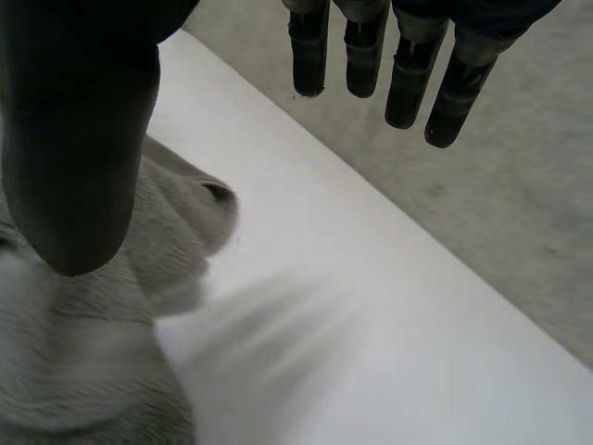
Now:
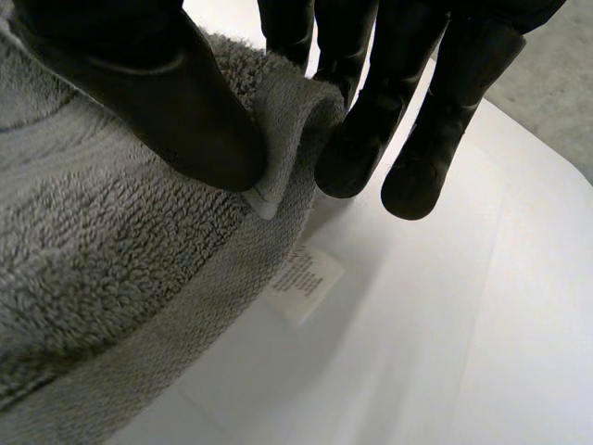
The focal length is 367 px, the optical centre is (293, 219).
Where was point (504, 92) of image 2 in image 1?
[545, 316]
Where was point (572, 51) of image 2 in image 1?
out of view
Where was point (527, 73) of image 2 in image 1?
[564, 305]
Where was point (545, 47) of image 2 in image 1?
[577, 289]
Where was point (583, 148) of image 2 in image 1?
out of view
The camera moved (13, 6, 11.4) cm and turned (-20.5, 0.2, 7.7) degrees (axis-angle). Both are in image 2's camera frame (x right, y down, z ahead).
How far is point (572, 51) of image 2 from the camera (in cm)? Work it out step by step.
In image 1: out of view, so can't triangulate
Depth: about 44.5 cm
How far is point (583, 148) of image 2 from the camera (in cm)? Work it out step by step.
In image 1: out of view, so can't triangulate
Depth: about 48.9 cm
